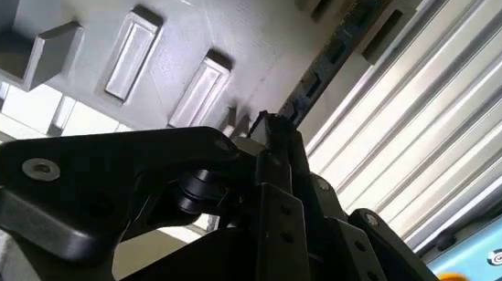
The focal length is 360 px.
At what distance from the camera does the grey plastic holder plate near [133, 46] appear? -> Depth: 20.9 centimeters.
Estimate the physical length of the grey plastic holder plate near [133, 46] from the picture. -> close to 6.0 centimeters
